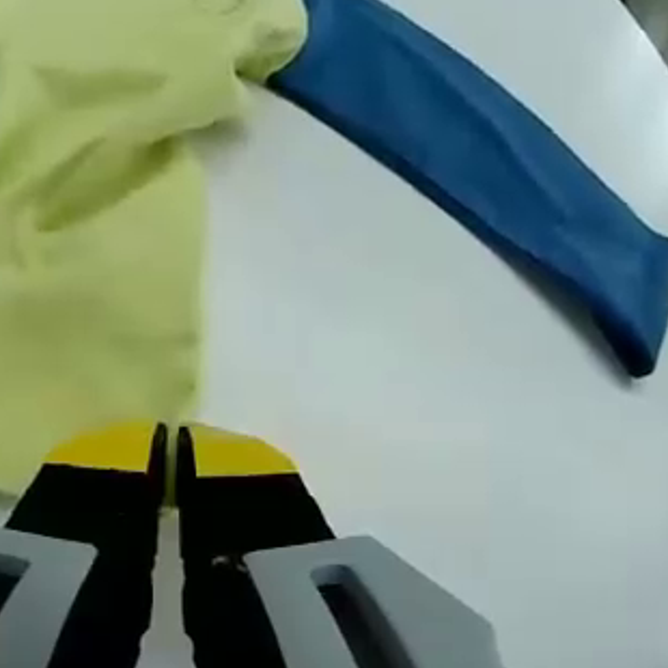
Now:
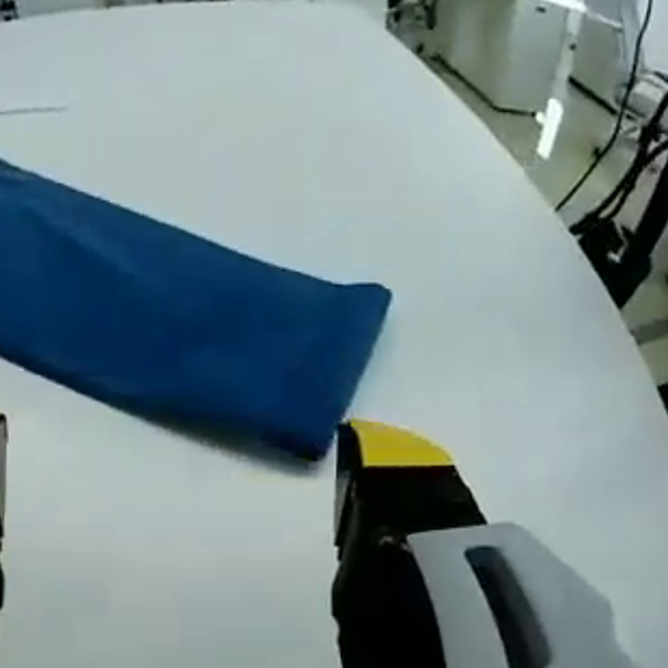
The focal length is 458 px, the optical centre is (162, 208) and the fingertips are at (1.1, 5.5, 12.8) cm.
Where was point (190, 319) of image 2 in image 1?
[564, 206]
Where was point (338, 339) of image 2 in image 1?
[656, 277]
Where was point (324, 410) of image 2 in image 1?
[653, 334]
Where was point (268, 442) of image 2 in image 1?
[607, 338]
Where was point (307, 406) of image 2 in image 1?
[646, 324]
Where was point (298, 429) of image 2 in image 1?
[643, 341]
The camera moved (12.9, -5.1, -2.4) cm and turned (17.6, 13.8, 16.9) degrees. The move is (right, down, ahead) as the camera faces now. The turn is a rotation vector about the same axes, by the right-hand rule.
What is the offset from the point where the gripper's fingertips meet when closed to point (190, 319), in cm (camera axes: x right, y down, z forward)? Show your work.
Match in image 1: (564, 206)
Lens distortion: too large to triangulate
Estimated depth ≈ 21.4 cm
Right of the camera = (x - centre x) · depth / focal length = (190 - 162) · 21.4 / 458 = 1.3 cm
Down from the camera = (y - centre y) · depth / focal length = (319 - 208) · 21.4 / 458 = 5.2 cm
From the fingertips = (right, down, depth) - fingertips = (1.3, 5.2, 21.4) - (1.1, 5.5, 12.8) = (0.2, -0.3, 8.6) cm
Is that point where the fingertips would close? no
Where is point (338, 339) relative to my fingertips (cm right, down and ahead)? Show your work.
Match in image 1: (656, 277)
Lens distortion: too large to triangulate
Estimated depth ≈ 18.8 cm
Right of the camera ≈ 7.8 cm
Down from the camera ≈ 5.8 cm
From the fingertips = (right, down, depth) - fingertips = (7.8, 5.8, 18.8) - (1.1, 5.5, 12.8) = (6.7, 0.3, 6.0) cm
Is that point where the fingertips would close? no
